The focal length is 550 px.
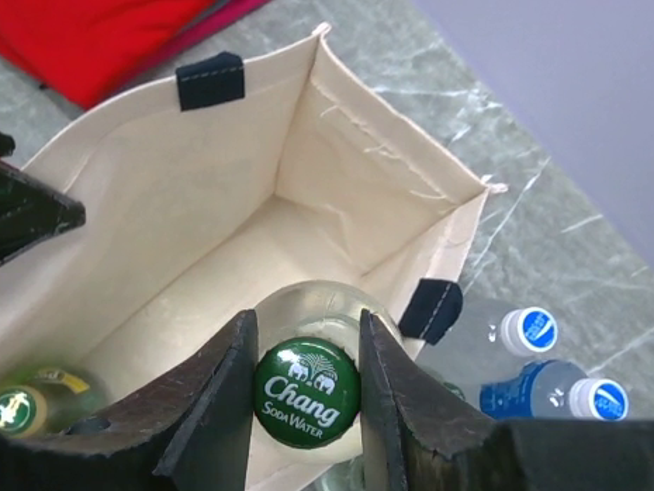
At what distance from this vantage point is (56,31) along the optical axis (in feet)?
1.673

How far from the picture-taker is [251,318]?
13.8cm

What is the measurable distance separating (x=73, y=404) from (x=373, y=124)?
0.863 feet

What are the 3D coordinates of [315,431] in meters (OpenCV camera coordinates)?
(-0.002, 0.041, 0.120)

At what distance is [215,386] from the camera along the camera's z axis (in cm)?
9.3

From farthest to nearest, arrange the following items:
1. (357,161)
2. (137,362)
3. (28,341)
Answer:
(137,362) > (357,161) > (28,341)

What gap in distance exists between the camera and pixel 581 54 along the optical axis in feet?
1.849

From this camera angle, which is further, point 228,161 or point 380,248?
point 380,248

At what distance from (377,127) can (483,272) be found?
0.316m

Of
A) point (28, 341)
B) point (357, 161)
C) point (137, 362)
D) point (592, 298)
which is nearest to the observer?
point (28, 341)

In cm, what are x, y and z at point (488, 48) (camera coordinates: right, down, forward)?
(18.7, -22.7, 64.0)

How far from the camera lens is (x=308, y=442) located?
120 mm

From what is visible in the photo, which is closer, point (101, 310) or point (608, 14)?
point (101, 310)

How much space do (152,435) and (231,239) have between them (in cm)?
47.4

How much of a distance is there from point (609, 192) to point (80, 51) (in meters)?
0.579

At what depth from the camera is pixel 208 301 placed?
1.690 ft

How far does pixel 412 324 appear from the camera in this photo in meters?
0.294

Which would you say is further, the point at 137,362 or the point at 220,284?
the point at 220,284

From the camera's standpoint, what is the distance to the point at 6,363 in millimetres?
312

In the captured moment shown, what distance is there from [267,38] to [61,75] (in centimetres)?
22.1

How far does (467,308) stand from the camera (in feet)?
1.343

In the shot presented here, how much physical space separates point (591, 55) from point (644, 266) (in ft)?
0.855

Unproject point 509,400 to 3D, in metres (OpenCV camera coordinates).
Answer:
(0.137, 0.116, 0.411)
